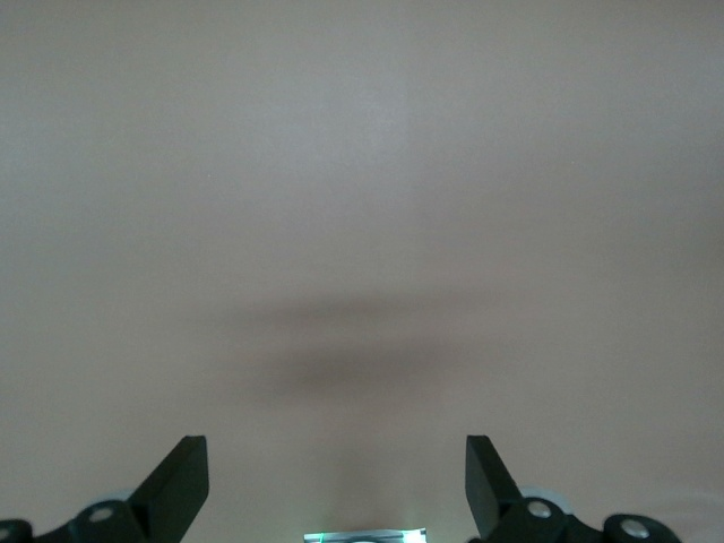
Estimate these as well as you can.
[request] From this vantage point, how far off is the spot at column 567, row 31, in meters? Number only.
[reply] 0.557
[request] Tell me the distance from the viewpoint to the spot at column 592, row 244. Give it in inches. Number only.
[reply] 23.9
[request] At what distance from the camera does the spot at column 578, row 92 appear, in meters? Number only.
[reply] 0.571
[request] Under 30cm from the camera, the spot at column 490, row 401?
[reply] no
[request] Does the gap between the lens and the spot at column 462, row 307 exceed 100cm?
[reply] no
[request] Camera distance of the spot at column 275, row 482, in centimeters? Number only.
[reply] 66.8
